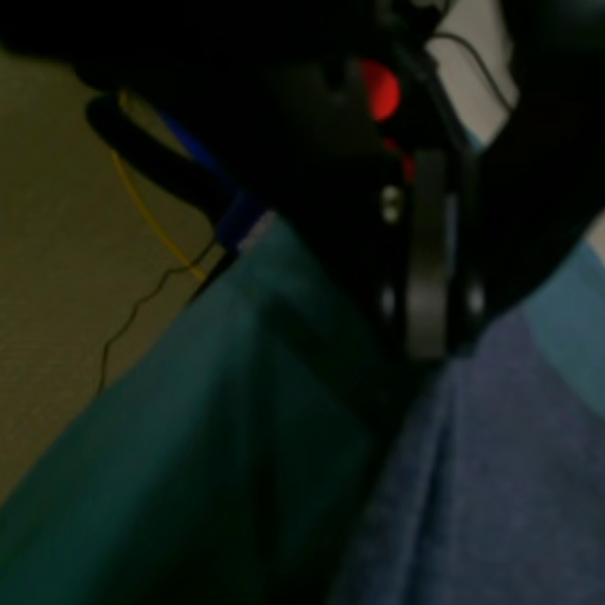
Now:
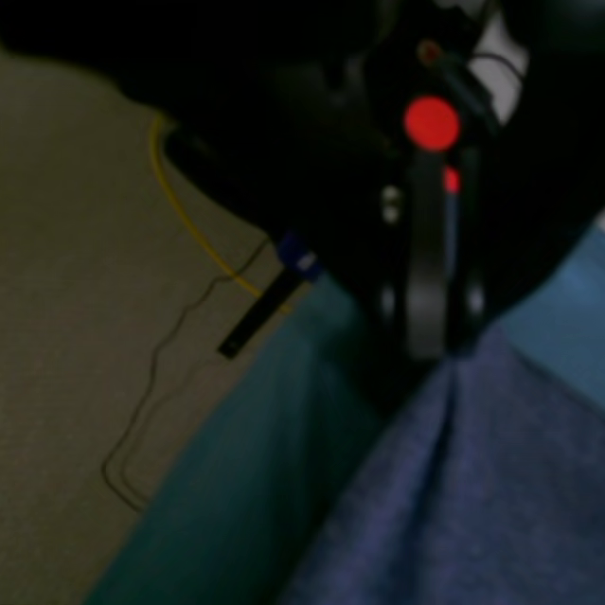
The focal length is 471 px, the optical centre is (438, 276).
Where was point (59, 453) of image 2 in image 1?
[0, 454]
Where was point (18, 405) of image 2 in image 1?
out of view
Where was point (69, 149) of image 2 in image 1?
[20, 135]
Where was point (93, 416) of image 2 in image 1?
[36, 416]
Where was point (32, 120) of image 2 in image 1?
out of view
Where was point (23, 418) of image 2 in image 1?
out of view
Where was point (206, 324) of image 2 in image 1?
[162, 322]
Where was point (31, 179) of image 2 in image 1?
out of view
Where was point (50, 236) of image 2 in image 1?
out of view
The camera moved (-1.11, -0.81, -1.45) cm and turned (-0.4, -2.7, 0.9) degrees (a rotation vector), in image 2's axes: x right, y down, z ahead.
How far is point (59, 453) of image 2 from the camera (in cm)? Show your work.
In image 1: (0, 454)
Lens distortion: too large to triangulate
Depth ≈ 71.6 cm
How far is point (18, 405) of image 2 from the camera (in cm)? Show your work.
In image 1: out of view, so can't triangulate
Depth ≈ 71.2 cm
